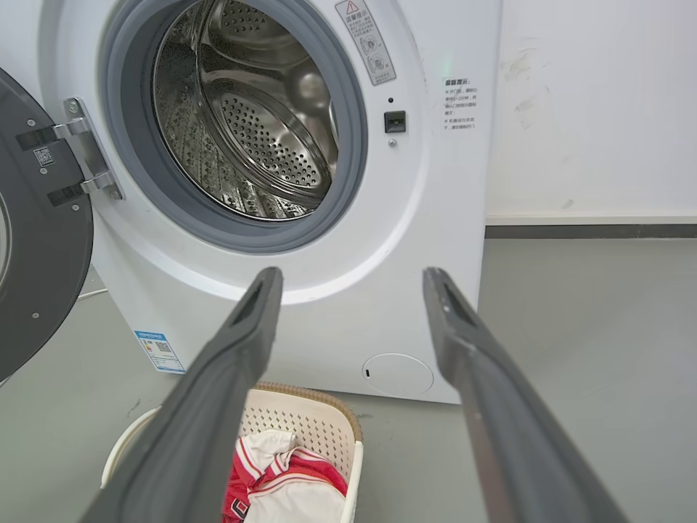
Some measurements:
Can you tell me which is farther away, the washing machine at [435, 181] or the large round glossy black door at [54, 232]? the large round glossy black door
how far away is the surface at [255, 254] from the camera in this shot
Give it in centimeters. around 52.6 cm
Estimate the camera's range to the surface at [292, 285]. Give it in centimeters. around 53.8 cm
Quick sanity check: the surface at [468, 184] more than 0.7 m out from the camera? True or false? false
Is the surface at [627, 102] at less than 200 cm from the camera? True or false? true
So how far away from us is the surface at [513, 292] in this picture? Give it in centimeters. around 85.6 cm
